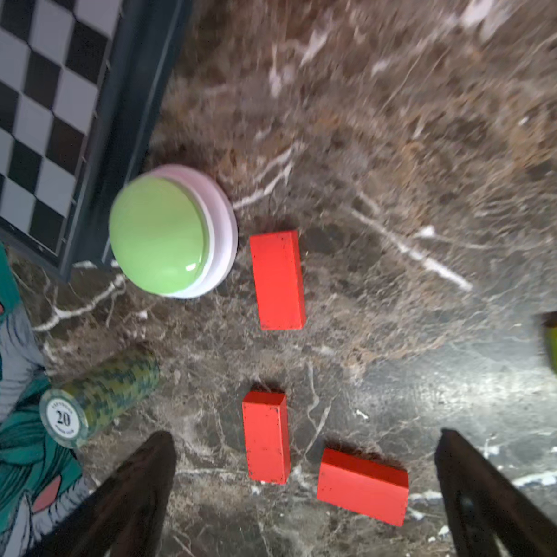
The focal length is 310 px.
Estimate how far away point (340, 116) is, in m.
0.189
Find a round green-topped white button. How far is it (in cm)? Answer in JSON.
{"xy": [164, 236], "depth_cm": 19.6}
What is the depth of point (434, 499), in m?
0.217
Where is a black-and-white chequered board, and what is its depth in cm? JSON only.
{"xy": [24, 110], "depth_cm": 20.2}
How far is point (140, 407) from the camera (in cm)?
27.2
